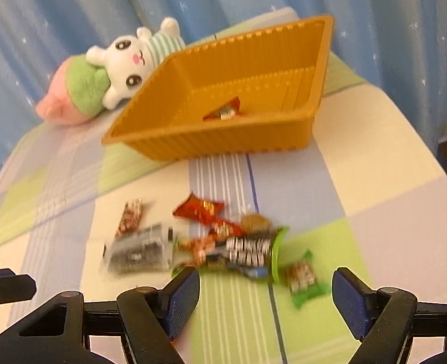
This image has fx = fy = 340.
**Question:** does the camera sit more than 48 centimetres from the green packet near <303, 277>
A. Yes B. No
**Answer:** B

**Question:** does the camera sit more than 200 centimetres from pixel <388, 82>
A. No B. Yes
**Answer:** A

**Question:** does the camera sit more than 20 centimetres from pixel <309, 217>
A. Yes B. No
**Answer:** A

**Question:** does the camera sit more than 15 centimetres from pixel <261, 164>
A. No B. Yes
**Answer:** B

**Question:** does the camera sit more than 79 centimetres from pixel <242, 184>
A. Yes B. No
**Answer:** B

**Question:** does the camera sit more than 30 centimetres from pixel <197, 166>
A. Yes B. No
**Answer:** A

